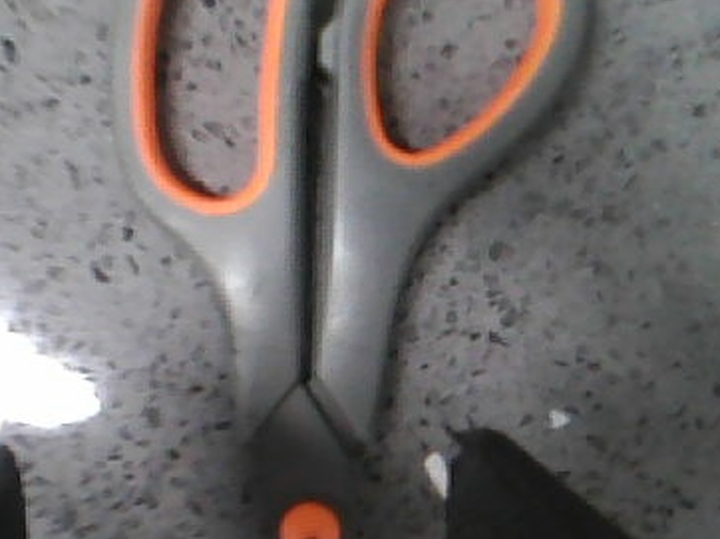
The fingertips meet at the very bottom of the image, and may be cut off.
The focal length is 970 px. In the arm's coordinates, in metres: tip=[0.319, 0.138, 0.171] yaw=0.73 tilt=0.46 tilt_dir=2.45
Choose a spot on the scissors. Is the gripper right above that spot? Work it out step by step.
Scissors: at (309, 249)
Where the gripper would land: (267, 465)
Offset right in the picture ≈ 0.008 m
Offset up in the picture ≈ 0.036 m
Picture right, in the arm's axes = (cos(yaw), sin(yaw)) = (cos(0.73), sin(0.73)) = (0.745, 0.667)
Picture up, in the arm's axes = (-sin(yaw), cos(yaw)) = (-0.667, 0.745)
Move = offset right × picture right + offset up × picture up = 0.008 × (0.745, 0.667) + 0.036 × (-0.667, 0.745) = (-0.018, 0.032) m
Target = tip + move = (0.319, 0.138) + (-0.018, 0.032) = (0.301, 0.170) m
Distance to move = √((-0.018)² + 0.032²) = 0.037 m
Lined up (within 0.02 m)? 0.037 ≥ 0.02, so no
